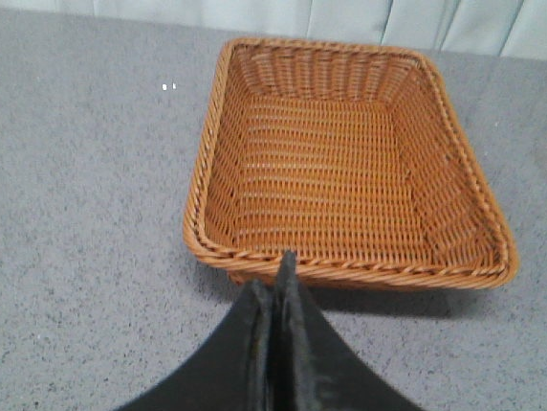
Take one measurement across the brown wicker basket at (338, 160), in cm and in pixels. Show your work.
True size ≈ 24.2 cm
Opposite edges: (197, 156), (481, 171)
Size in pixels = √((481 − 197)² + (171 − 156)²) = 284 px
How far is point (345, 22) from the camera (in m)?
0.697
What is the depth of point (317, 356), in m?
0.076
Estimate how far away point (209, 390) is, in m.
0.066
